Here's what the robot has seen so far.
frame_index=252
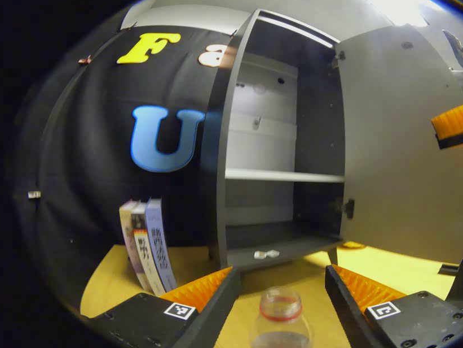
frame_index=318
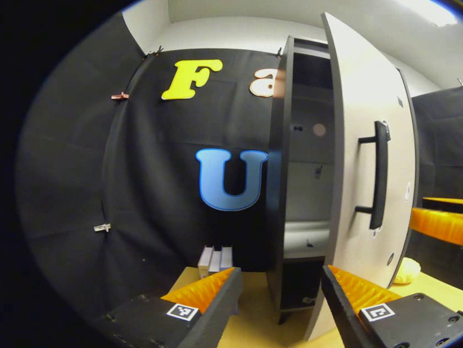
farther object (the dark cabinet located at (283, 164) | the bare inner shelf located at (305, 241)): the bare inner shelf
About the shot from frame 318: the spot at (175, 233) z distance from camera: 773 millimetres
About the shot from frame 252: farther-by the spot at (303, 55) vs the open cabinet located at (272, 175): 227 millimetres
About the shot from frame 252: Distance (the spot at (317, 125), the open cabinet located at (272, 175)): 370 millimetres
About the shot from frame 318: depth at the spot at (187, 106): 805 millimetres
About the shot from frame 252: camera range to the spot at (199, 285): 106 millimetres
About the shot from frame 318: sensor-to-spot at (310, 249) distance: 334 millimetres
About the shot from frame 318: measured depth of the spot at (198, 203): 773 millimetres
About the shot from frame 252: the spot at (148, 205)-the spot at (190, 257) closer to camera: the spot at (148, 205)
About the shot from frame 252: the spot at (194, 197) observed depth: 716 millimetres
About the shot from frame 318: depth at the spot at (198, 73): 825 millimetres
